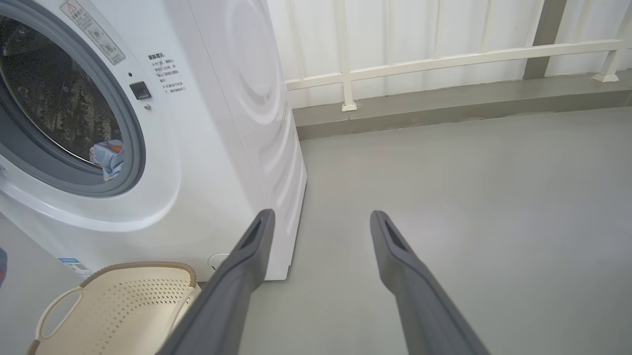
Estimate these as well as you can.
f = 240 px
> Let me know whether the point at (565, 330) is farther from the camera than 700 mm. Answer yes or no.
No
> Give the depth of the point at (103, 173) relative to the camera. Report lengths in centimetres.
I'd estimate 35.2 cm.
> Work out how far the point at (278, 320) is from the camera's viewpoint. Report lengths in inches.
Approximately 16.2 in.
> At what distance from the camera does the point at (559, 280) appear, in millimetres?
Close to 368 mm.
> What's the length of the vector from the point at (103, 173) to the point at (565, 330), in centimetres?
Roughly 71.5 cm in a straight line.
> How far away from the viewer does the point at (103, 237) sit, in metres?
About 0.389 m from the camera.
